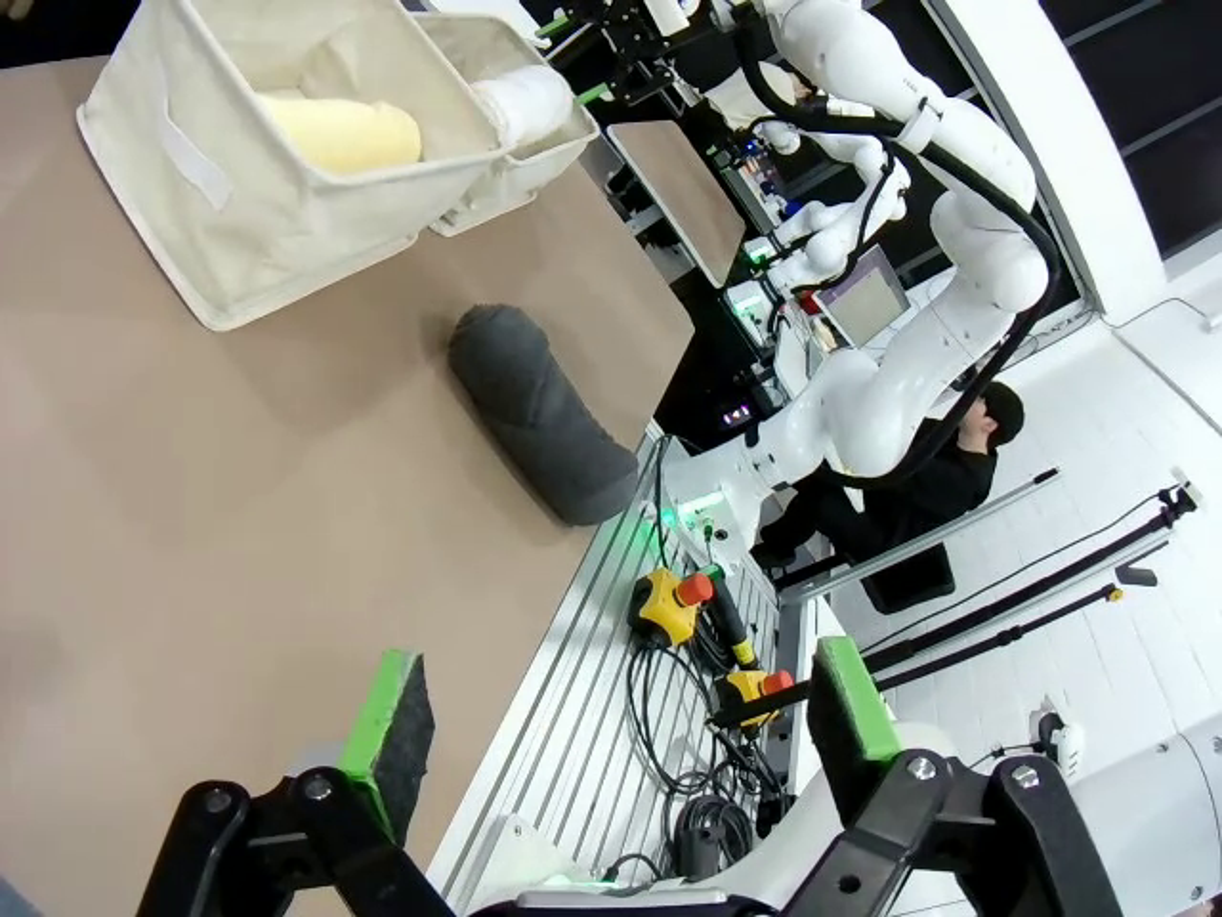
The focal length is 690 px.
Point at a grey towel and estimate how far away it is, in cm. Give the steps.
Location: (539, 409)
Edge pixels: (465, 314), (613, 514)
Size in pixels = sqrt((613 - 465)**2 + (514 - 314)**2) = 249 px
True size ~ 20.8 cm
Depth = focal length * true size / size in pixels = 690 * 20.8 / 249 = 57.6 cm
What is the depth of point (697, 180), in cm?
232.7
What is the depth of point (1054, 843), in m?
0.073
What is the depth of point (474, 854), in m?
0.529
